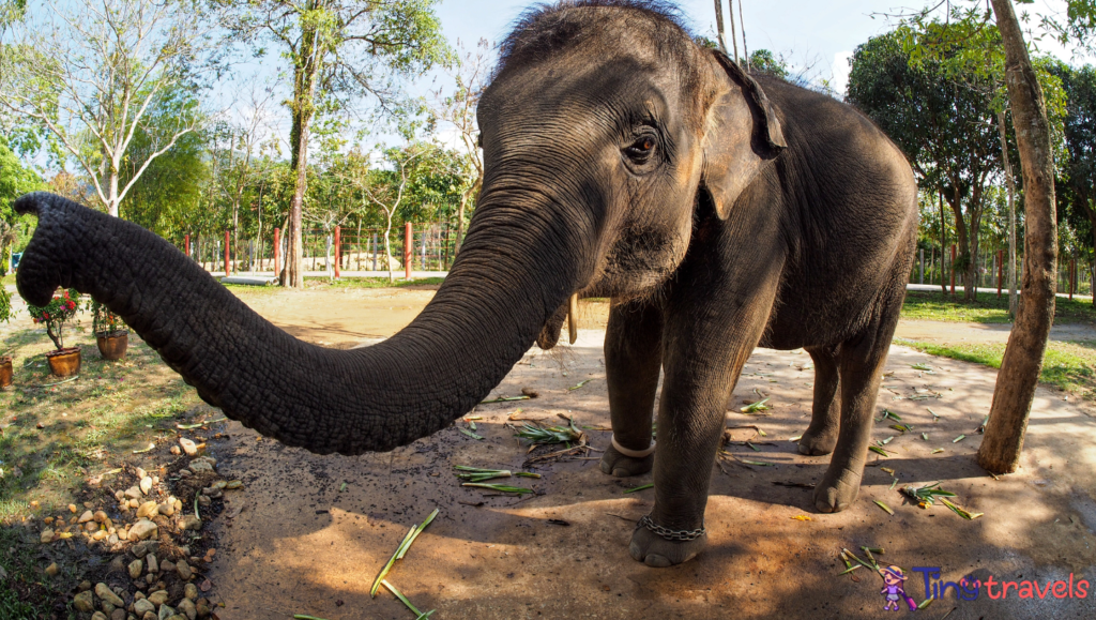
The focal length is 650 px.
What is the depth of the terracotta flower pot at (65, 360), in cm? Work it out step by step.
Opposite edges: (46, 357), (81, 357)
Physical size ≈ 31.5 cm
Size in the image = 81 - 46 = 35 px
Distance from the camera = focal length · physical size / size in the image = 650 · 31.5 / 35 = 585.0 cm
